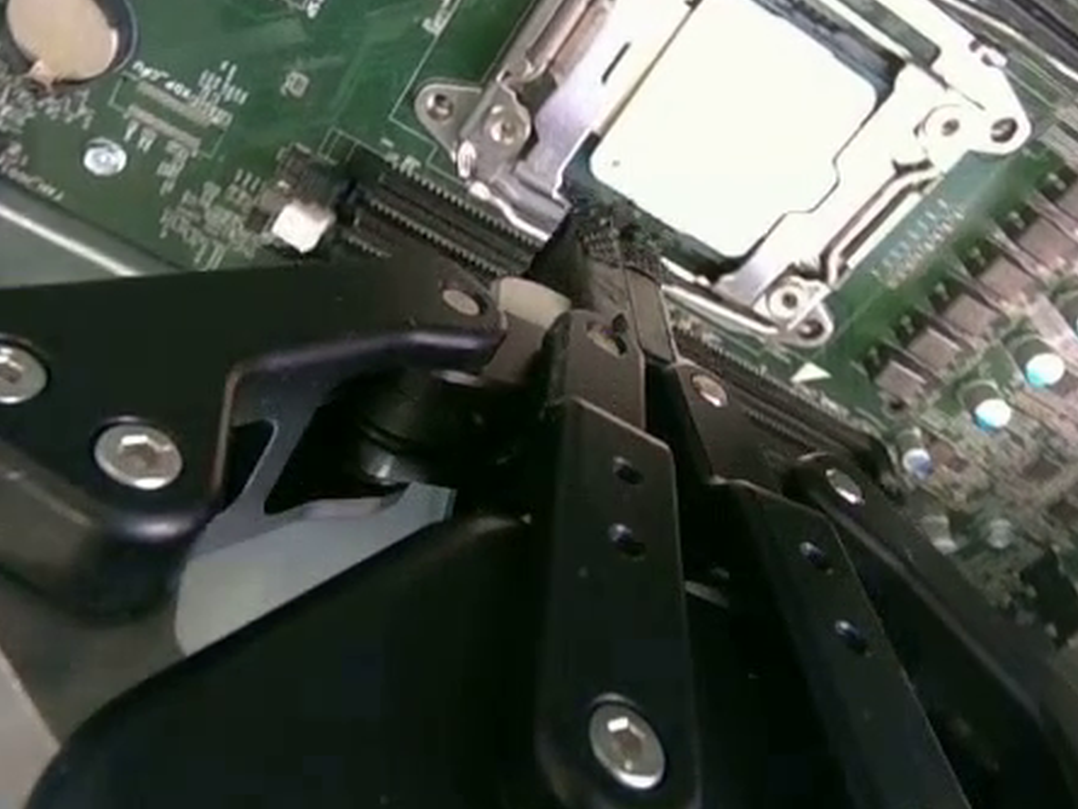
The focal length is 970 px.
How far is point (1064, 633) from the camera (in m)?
0.23
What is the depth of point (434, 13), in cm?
17.7
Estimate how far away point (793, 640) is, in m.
0.08
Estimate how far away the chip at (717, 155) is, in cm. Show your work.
Real size ~ 4.2 cm
Edges: (672, 223), (800, 32)
Size in pixels = sqrt((800 - 672)**2 + (223 - 32)**2) = 230 px
Distance from the camera = focal length * real size / size in pixels = 970 * 4.2 / 230 = 17.7 cm
